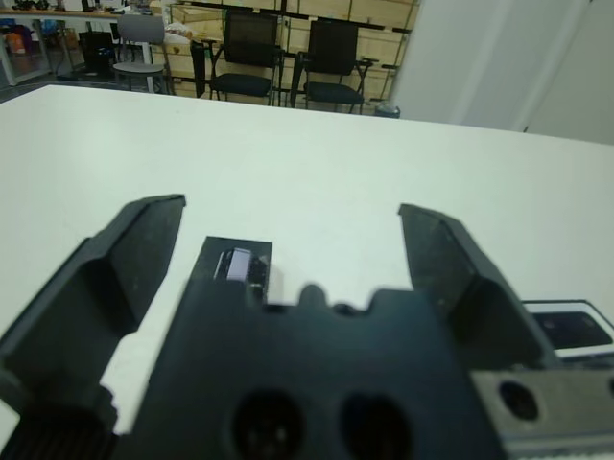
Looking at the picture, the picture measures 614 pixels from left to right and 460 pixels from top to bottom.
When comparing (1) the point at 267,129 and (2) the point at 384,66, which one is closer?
(1) the point at 267,129

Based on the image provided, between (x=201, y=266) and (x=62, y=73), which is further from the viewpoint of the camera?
(x=62, y=73)

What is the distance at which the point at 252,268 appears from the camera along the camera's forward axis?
21.2 centimetres

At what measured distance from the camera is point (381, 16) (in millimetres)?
2555

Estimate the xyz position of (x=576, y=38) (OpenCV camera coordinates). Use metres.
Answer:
(2.504, -1.689, 2.331)

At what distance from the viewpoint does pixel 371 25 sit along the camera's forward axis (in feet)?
8.549

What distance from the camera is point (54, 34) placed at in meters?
3.221

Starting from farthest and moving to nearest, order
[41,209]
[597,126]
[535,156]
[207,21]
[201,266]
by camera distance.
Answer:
[207,21] > [597,126] > [535,156] > [41,209] > [201,266]

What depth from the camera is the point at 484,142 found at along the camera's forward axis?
1.896 ft

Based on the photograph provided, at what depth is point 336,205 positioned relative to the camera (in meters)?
0.345

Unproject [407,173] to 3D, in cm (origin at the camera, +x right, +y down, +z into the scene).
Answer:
(17.7, -8.7, 42.9)

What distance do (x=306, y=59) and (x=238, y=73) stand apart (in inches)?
26.75

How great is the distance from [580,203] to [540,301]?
0.294 meters

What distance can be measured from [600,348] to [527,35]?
346.8 cm

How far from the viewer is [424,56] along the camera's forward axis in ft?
8.506

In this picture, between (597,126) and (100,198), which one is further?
(597,126)

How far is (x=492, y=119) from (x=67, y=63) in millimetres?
4830

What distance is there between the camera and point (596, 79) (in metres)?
2.164

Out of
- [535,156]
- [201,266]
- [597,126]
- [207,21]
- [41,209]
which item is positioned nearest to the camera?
[201,266]

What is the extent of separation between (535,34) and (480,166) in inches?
124.41

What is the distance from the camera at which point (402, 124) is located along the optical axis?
24.93 inches

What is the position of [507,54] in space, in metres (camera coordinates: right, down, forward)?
(1.990, -1.622, 2.536)

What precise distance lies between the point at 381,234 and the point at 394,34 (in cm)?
309.2
